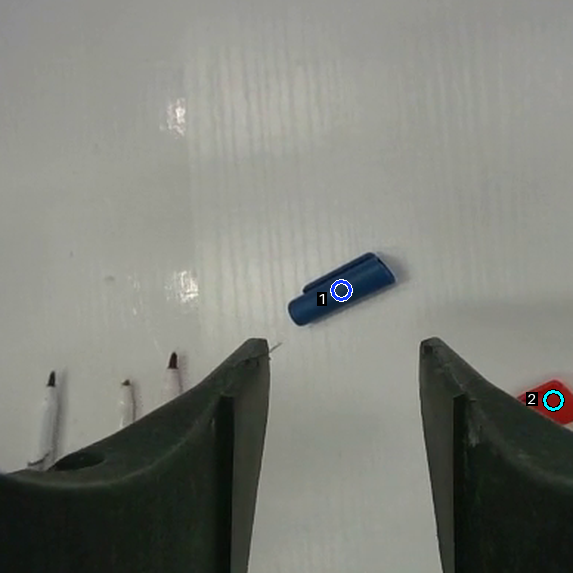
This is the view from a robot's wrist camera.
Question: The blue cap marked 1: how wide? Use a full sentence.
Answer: To fit around the blue cap marked 1, the fingers should spread 0.015 m.

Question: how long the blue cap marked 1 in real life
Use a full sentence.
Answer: The estimated length of the blue cap marked 1 is 0.042 m.

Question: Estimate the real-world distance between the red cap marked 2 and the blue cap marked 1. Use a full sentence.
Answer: The estimated distance from the blue cap marked 1 to the red cap marked 2 is 0.082 m.

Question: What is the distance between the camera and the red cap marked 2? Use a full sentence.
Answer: The distance between the lens and the red cap marked 2 is 0.192 m.

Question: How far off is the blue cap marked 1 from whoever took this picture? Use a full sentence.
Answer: The range from the camera to the blue cap marked 1 is 0.212 m.

